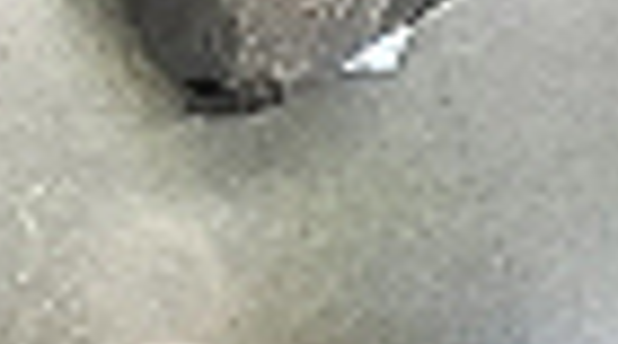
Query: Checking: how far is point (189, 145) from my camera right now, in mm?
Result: 777 mm.
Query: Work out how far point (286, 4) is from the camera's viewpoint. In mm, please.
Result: Looks like 631 mm.
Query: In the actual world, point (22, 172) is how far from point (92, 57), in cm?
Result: The distance is about 12.6 cm.
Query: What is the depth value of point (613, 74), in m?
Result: Estimated at 1.063 m.
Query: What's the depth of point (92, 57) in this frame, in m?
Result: Estimated at 0.745 m.
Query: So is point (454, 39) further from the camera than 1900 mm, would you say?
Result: No.
